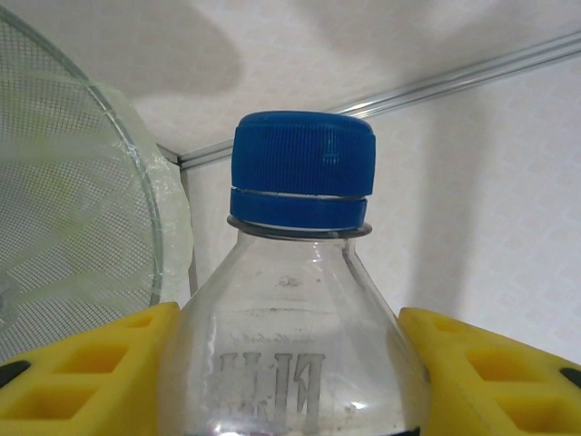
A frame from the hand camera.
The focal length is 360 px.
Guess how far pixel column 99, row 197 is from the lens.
0.31 m from the camera.
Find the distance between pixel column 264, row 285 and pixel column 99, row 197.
Just about 0.28 m.
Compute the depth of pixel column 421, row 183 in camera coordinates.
It's 0.74 m away.
